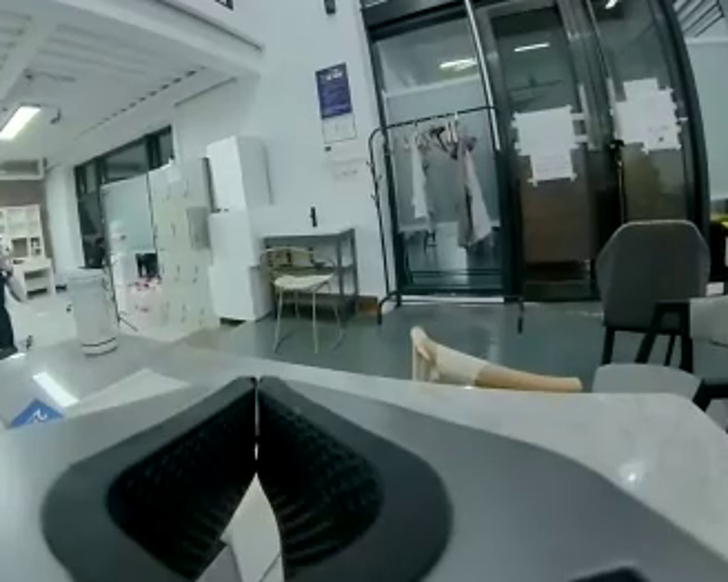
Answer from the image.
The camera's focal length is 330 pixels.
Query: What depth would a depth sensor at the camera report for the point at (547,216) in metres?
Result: The point at (547,216) has a depth from the camera of 2.6 m.
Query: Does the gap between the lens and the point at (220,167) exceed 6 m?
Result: no
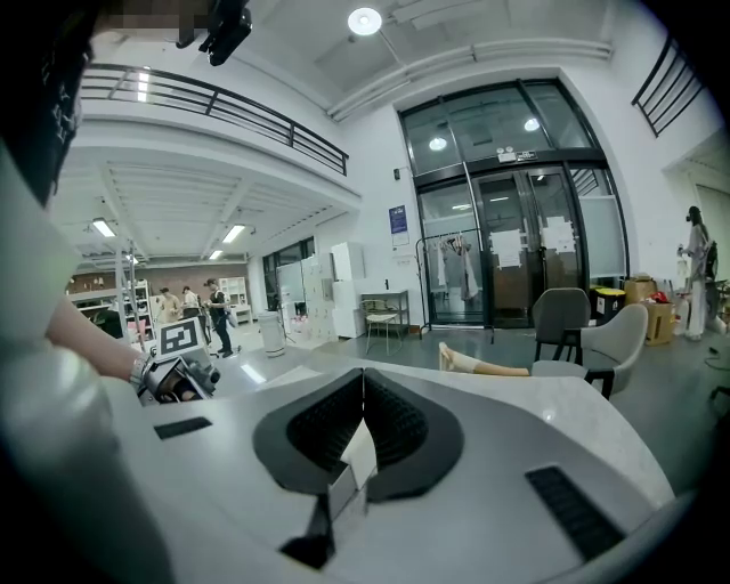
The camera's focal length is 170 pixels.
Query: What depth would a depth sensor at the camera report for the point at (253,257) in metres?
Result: The point at (253,257) has a depth from the camera of 4.7 m.
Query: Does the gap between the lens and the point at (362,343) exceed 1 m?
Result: yes
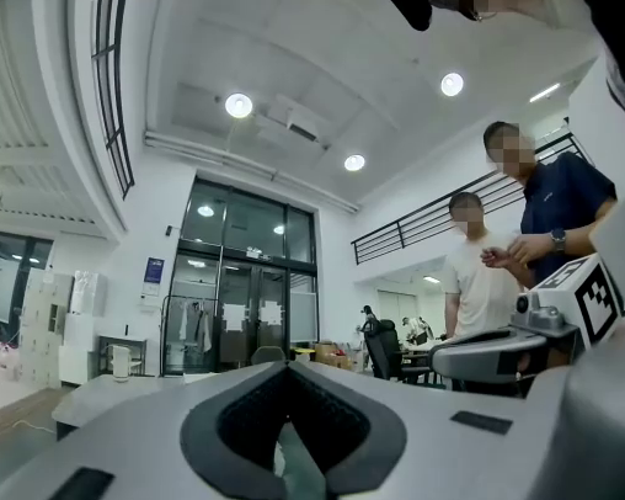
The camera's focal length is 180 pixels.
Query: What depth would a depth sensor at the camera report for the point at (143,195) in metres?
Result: The point at (143,195) has a depth from the camera of 2.7 m.
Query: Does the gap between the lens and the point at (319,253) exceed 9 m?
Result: no
